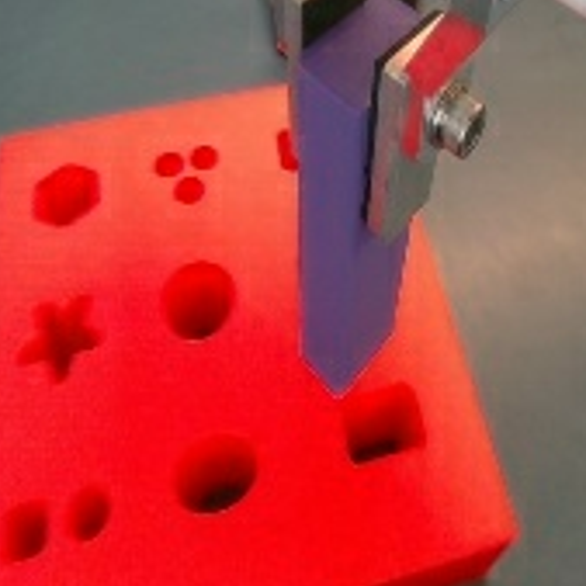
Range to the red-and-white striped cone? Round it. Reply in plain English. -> This image doesn't seem to have a red-and-white striped cone in it.
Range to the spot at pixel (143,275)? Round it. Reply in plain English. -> The depth is 28 centimeters.
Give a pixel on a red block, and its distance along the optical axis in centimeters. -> (98,577), 22 centimeters
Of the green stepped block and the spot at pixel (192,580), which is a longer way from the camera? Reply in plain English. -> I can't answer that: there isn't a green stepped block in the photo.
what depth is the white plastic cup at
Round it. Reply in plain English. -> I can't spot any white plastic cup.
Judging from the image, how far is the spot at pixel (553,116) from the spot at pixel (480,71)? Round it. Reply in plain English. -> I'd say 6 centimeters.
